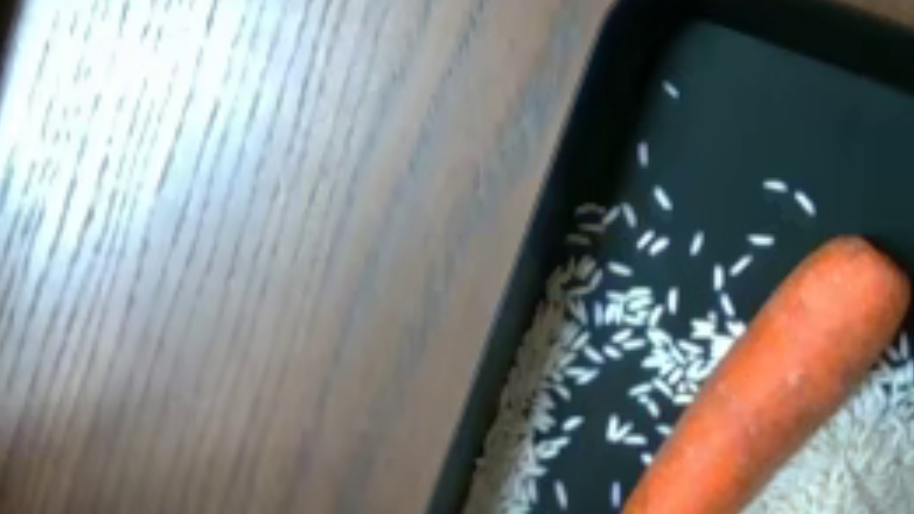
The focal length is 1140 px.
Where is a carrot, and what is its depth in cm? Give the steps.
Pixel: (786, 379)
Opposite edges: (681, 424), (761, 486)
Size in pixels = √((761 − 681)² + (486 − 424)²) = 101 px
True size ≈ 2.6 cm
Depth = focal length × true size ÷ size in pixels = 1140 × 2.6 ÷ 101 = 29.3 cm
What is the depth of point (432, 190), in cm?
31.1
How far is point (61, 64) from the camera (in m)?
0.31
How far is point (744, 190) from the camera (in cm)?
30.2
